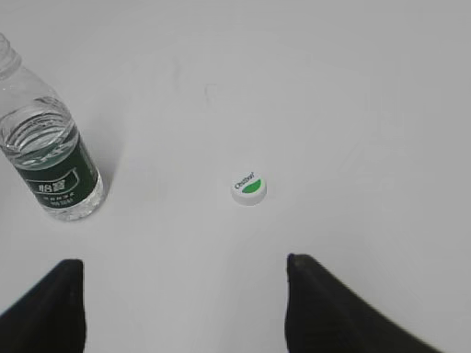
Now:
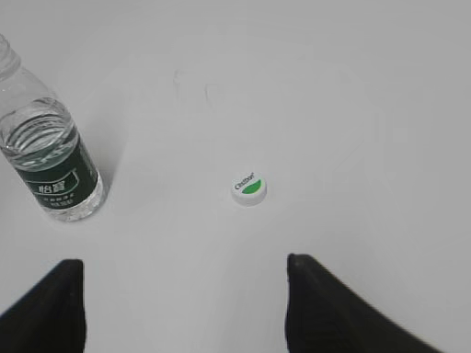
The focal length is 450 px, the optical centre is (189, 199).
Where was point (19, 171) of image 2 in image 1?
[19, 170]
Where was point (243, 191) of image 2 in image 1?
[243, 191]
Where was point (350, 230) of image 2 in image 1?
[349, 229]
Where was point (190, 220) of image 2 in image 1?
[190, 219]
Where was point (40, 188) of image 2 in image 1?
[40, 187]
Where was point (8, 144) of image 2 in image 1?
[8, 143]
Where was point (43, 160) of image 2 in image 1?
[43, 159]
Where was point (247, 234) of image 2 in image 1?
[247, 234]
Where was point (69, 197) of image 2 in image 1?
[69, 196]
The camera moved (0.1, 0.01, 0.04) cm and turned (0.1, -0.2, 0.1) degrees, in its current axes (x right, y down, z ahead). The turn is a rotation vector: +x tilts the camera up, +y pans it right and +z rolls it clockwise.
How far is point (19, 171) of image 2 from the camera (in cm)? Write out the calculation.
Same point in image 1: (19, 170)
Lens distortion: small
With the camera's turn undone = (19, 170) rotated by (-0.1, 0.2, -0.1) degrees = (21, 171)
Disparity in x = 21 - 19 = 2 px, too small to triangulate
Depth: about 34.8 cm
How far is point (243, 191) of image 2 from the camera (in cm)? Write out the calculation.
Same point in image 1: (243, 191)
Lens distortion: small
With the camera's turn undone = (243, 191) rotated by (-0.1, 0.2, -0.1) degrees = (245, 192)
Disparity in x = 245 - 243 = 2 px, too small to triangulate
Depth: about 38.8 cm
